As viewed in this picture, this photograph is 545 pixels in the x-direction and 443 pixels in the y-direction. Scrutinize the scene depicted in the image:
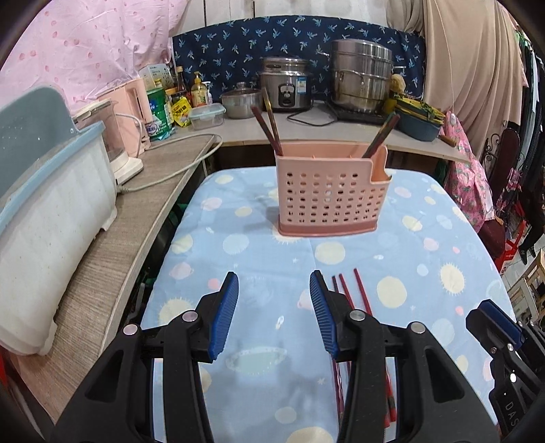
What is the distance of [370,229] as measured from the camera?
359 mm

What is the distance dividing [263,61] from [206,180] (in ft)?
2.081

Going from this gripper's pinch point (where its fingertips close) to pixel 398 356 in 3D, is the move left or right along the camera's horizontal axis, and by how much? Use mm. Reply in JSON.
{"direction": "right", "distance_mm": 50}

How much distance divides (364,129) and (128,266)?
84.1 cm

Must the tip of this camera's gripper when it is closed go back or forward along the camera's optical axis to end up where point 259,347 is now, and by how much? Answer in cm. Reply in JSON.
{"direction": "forward", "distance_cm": 9.7}

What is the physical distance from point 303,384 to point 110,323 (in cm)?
24.7

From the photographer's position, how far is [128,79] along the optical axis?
0.566m

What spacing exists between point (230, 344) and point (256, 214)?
0.810 feet

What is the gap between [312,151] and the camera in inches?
12.61

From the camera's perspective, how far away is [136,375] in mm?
44

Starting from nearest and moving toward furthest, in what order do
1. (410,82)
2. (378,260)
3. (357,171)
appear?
(357,171) < (378,260) < (410,82)

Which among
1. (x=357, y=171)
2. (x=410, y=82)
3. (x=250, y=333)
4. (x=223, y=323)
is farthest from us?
(x=410, y=82)

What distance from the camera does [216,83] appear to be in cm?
100.1

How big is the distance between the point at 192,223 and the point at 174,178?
0.357ft

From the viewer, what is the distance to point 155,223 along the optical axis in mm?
309

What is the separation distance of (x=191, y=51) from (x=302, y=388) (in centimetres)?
139.9

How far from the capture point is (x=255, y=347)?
0.227m

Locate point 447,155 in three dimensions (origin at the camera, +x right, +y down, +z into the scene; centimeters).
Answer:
(70.2, -26.3, 59.4)

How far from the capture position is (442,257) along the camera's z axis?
0.294 metres

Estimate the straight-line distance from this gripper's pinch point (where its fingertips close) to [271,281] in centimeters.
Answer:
17.7

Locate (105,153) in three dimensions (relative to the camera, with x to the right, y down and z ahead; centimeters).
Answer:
(-29.3, -11.7, 26.4)

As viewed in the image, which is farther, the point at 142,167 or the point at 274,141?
the point at 142,167

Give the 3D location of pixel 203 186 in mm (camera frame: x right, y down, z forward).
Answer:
(-174, -86, 500)

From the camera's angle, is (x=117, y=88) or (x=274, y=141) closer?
(x=274, y=141)

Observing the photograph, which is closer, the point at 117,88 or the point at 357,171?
the point at 357,171

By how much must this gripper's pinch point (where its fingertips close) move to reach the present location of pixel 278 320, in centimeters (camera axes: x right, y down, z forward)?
(0.7, 9.6, 12.4)

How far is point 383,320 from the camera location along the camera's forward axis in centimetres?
23.5
